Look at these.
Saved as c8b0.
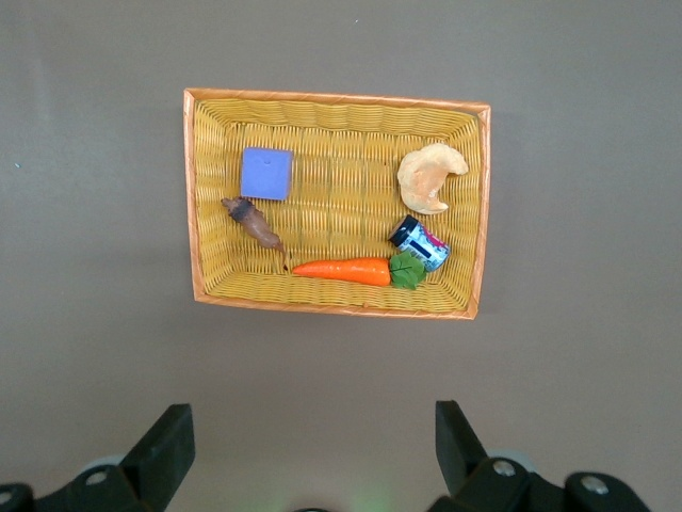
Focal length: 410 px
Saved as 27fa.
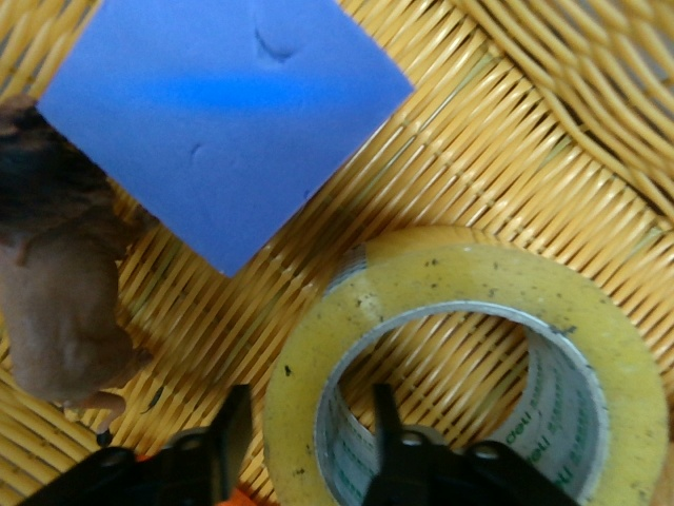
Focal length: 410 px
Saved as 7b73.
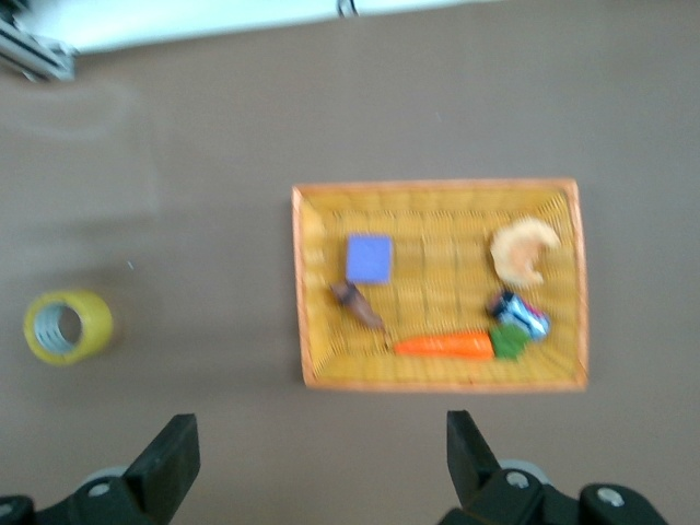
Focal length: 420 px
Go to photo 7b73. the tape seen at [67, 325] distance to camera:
683 millimetres
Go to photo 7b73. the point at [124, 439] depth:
679 millimetres
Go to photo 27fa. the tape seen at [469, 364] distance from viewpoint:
156 millimetres
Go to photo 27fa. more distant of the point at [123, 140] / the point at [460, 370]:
the point at [460, 370]
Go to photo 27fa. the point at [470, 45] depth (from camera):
135 millimetres
